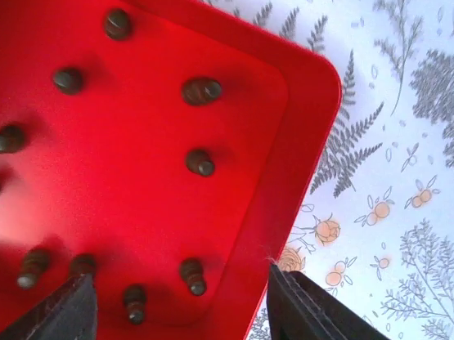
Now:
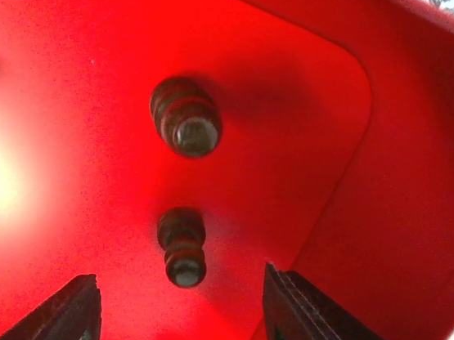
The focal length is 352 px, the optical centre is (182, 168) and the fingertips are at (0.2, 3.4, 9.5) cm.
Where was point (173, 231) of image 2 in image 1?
[196, 153]
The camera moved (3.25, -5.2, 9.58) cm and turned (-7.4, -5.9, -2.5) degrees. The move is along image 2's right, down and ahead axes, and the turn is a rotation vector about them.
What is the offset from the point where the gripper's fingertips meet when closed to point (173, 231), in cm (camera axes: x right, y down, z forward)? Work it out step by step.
In image 1: (196, 153)
Lens distortion: small
With the camera's turn undone = (196, 153) rotated by (7.4, 5.9, 2.5) degrees = (235, 108)
Shift in y = 108 − 231 = -123 px
Pixels from centre = 108 − 168 = -60 px
Depth = (focal length × move down − pixels from centre × move ahead) / shift = (352 × (-5.2) − (-60) × 9.58) / (-123) = (-1830.4 − (-574.8)) / (-123) = -1255.6 / (-123) = 10.2 cm
Right of the camera = (x − centre x) × depth / focal length = (173 − 182) × 10.2 / 352 = -0.3 cm
Down from the camera = (y − centre y) × depth / focal length = (231 − 168) × 10.2 / 352 = 1.8 cm
From the fingertips = (right, down, depth) − fingertips = (-0.3, 1.8, 10.2) − (0.2, 3.4, 9.5) = (-0.5, -1.6, 0.7) cm
Between the fingers? maybe
